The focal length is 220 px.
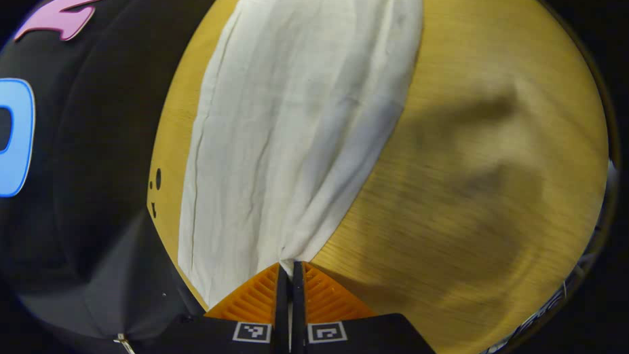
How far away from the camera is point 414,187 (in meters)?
0.10

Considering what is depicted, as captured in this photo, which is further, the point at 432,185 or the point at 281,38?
the point at 281,38

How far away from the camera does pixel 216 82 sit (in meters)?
0.24

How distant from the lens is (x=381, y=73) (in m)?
0.11

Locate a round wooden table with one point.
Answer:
(489, 124)

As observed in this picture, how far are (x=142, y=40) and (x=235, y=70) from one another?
0.42 meters

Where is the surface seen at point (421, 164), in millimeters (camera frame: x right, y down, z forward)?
(53, -7, 98)

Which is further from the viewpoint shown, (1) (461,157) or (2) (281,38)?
(2) (281,38)

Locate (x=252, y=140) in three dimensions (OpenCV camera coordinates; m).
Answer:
(-0.053, -0.035, 0.178)

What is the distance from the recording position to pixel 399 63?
9.9 cm

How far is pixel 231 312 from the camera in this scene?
75mm

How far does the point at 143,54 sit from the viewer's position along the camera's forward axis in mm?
329

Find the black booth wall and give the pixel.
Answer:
(96, 145)

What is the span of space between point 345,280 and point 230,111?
206mm

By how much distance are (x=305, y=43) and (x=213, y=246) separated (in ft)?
0.83

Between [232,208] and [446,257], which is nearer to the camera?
[446,257]

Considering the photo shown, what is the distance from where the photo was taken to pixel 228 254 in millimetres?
200

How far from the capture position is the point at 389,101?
0.346 feet

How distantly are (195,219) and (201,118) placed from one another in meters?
0.16
